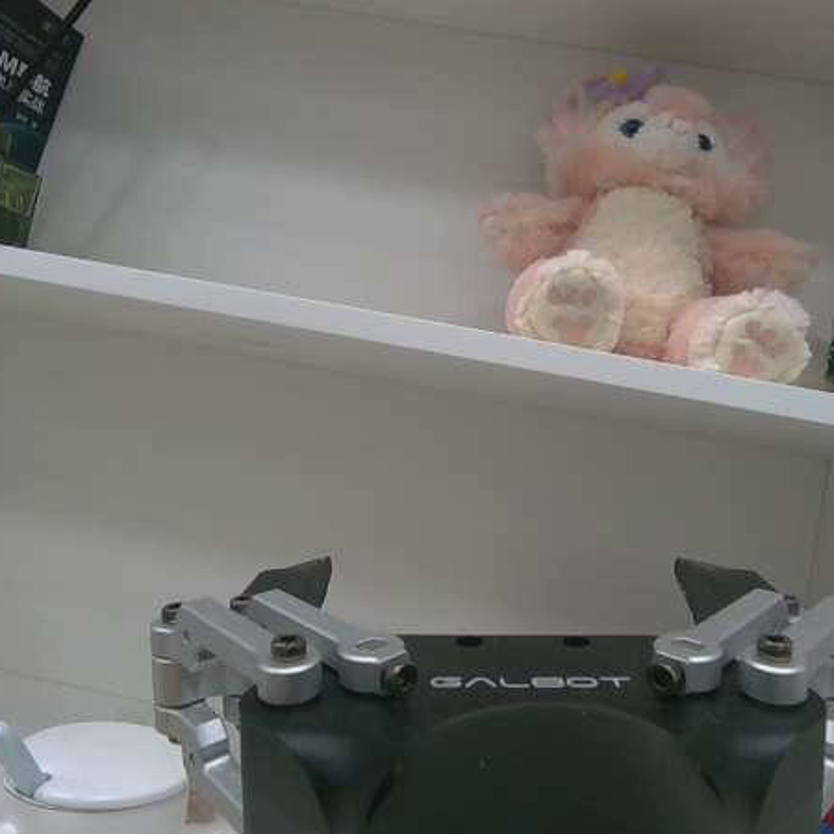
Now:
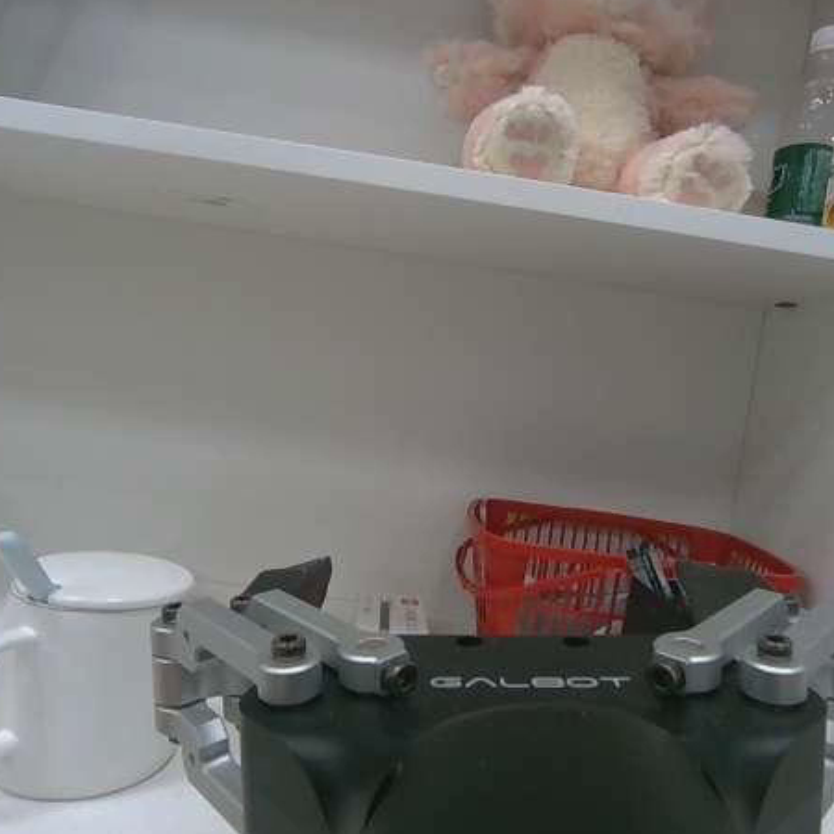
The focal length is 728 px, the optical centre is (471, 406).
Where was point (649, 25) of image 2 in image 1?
[703, 178]
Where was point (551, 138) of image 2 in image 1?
[596, 301]
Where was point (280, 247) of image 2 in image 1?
[326, 381]
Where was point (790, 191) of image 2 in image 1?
out of view
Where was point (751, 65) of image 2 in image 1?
[811, 210]
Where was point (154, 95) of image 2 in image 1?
[216, 232]
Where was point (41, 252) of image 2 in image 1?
[97, 379]
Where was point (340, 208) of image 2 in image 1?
[381, 359]
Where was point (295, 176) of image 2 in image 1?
[333, 336]
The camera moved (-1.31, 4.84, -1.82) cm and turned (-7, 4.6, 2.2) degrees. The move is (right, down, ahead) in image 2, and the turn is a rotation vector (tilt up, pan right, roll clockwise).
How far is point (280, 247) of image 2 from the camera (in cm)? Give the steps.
Match in image 1: (326, 381)
Lens distortion: small
With the camera's turn undone = (326, 381) rotated by (7, -4.6, -2.2) degrees = (259, 297)
Disparity in y = 297 - 247 = 50 px
Pixels from centre = 297 - 406 = -109 px
Depth = (focal length * move down - pixels from centre * move ahead) / disparity = (728 * 4.84 - (-109) * (-1.82)) / 50 = (3523.52 - 198.38) / 50 = 3325.14 / 50 = 66.5 cm
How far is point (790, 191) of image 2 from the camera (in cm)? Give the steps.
Match in image 1: out of view, so can't triangulate
Depth by eye: about 53.9 cm
